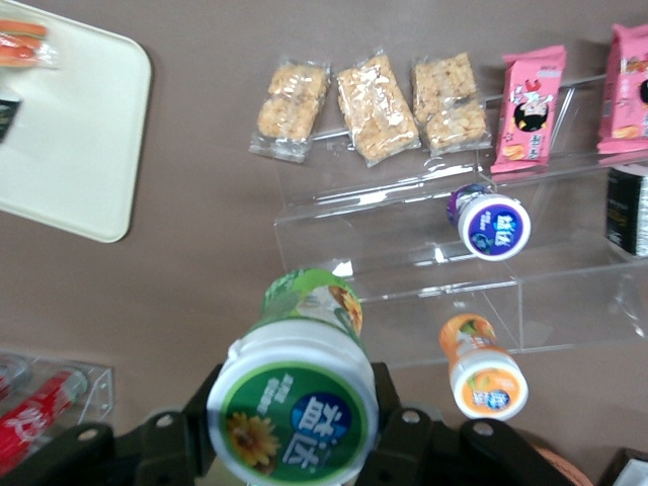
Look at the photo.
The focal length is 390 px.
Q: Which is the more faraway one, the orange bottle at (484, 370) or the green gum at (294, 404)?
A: The orange bottle.
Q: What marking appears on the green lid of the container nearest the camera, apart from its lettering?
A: The green lid bears a picture of a yellow flower.
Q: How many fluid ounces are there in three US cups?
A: 24 fluid ounces
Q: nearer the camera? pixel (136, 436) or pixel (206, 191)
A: Pixel (136, 436).
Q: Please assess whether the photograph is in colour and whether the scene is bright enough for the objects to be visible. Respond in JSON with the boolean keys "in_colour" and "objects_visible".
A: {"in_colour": true, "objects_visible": true}
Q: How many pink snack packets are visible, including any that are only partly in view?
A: Two packets
